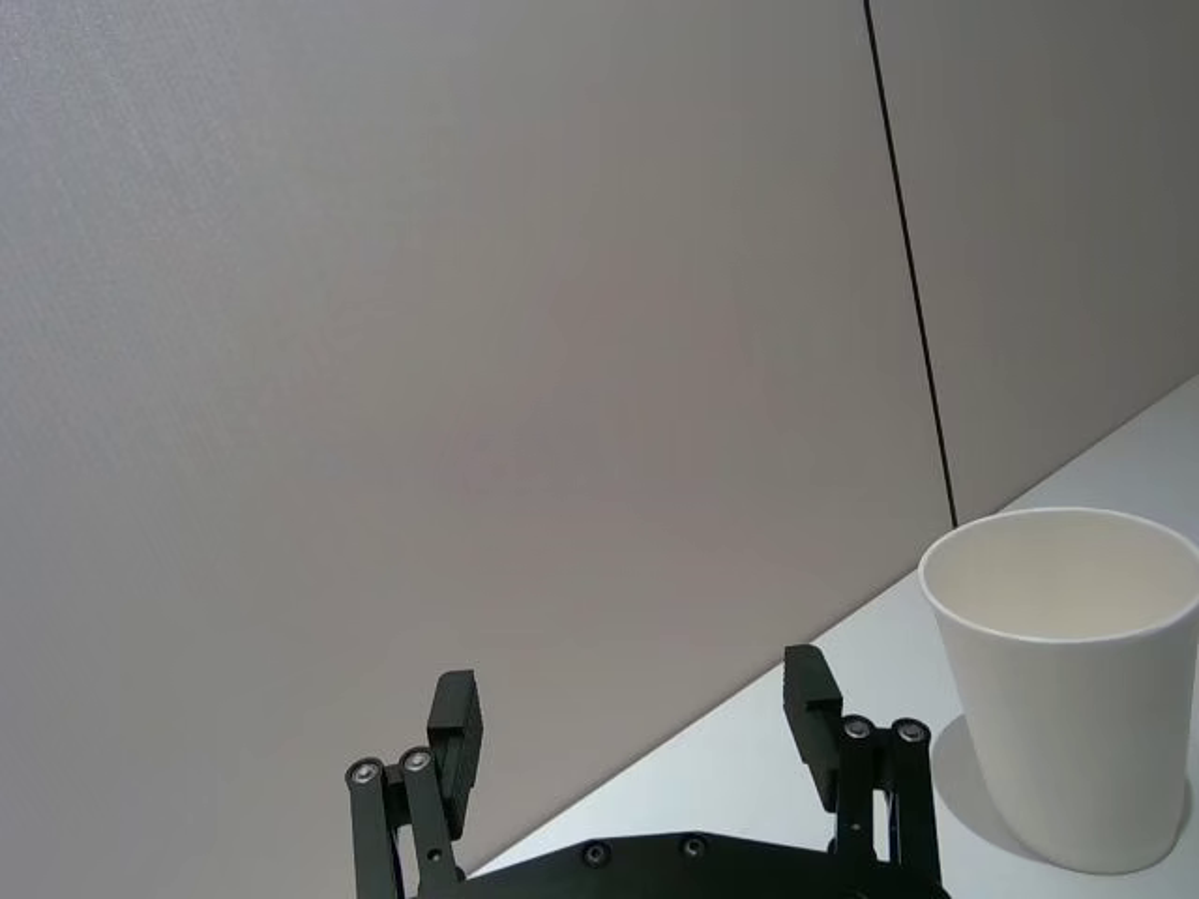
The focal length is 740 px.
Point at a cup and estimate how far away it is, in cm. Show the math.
Position in the image: (1068, 607)
Edge pixels: (1058, 508), (1058, 862)
Span in the image = 862 - 508 = 354 px
Actual span ≈ 13.7 cm
Depth = focal length · actual span / span in the image = 740 · 13.7 / 354 = 28.6 cm
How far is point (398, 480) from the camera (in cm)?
32.7
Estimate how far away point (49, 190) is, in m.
0.257
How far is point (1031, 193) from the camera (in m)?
0.508
